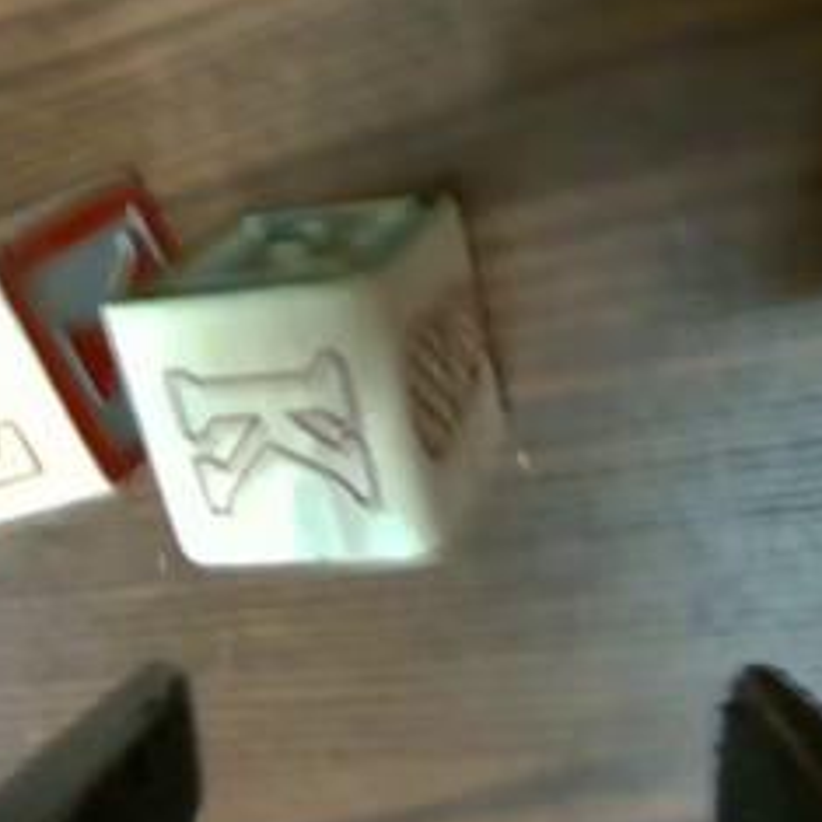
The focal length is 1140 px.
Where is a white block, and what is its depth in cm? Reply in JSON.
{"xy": [302, 344], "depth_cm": 10.5}
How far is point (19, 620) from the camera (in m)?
0.180
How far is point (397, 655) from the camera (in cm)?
15.8
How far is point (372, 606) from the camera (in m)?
0.156
